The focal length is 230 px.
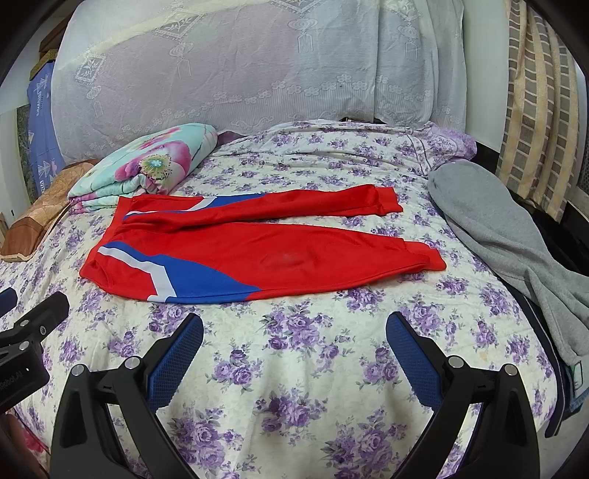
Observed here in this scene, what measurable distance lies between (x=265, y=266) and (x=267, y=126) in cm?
63.7

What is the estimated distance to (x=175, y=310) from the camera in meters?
0.26

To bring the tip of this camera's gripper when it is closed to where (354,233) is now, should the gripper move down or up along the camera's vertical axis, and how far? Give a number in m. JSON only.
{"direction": "up", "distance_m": 0.067}

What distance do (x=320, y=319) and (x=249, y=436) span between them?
0.506 feet

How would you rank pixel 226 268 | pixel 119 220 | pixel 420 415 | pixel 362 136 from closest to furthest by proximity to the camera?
1. pixel 420 415
2. pixel 226 268
3. pixel 119 220
4. pixel 362 136

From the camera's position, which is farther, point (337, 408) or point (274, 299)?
point (274, 299)

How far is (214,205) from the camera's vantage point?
46.5 cm

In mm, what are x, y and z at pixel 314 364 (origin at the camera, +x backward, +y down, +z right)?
(-210, 116, 19)

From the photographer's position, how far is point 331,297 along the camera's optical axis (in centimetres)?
28.0

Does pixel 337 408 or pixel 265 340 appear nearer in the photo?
pixel 337 408

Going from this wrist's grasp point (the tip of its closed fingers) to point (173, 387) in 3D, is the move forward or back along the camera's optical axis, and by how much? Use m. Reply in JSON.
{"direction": "back", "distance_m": 0.056}

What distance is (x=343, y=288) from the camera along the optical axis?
28.8 cm

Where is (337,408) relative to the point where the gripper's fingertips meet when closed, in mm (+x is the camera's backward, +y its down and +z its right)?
(-43, 110, 38)

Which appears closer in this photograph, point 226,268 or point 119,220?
point 226,268

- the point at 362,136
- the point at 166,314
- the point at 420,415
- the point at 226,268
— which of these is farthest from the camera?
the point at 362,136

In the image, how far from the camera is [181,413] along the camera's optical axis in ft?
0.52

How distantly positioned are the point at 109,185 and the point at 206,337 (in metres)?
0.54

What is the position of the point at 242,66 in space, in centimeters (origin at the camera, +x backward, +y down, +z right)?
(-58.7, -65.2, -18.9)

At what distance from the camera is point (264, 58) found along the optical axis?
57.3 cm

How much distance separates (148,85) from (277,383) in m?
1.02

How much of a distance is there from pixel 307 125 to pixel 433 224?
0.52 meters

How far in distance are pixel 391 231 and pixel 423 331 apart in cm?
21.0

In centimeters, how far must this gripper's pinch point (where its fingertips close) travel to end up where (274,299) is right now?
15.5

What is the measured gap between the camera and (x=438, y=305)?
265 mm

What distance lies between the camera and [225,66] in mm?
579

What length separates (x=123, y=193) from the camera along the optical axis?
46.7 cm

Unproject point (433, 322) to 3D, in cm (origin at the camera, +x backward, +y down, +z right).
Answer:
(-24.5, 9.3, 17.9)
